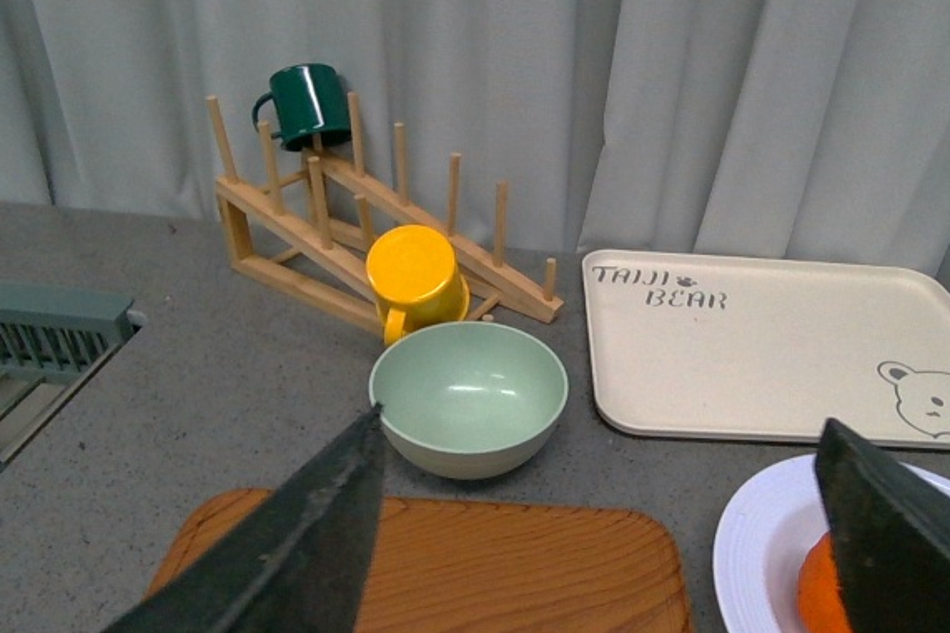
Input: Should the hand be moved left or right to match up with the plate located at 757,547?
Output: The plate located at 757,547? right.
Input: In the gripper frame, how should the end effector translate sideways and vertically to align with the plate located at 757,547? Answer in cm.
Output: Aligning the claw with the plate located at 757,547 in the tool frame takes 12.6 centimetres to the right and 25.2 centimetres down.
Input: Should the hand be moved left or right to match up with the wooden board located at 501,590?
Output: The wooden board located at 501,590? left.
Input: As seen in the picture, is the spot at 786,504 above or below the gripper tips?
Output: In the picture, the spot at 786,504 is below the gripper tips.
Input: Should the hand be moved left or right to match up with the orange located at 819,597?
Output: The orange located at 819,597? right.
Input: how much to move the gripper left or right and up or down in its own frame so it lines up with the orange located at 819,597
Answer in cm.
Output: It's 14.4 centimetres to the right and 24.0 centimetres down.
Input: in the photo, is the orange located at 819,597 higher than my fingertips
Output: No.
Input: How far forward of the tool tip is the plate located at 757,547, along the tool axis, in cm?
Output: Looks like 19.7 centimetres.
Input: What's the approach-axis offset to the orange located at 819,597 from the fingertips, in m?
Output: About 0.152 metres, forward only.
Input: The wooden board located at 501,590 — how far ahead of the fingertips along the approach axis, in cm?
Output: Approximately 17.3 centimetres.
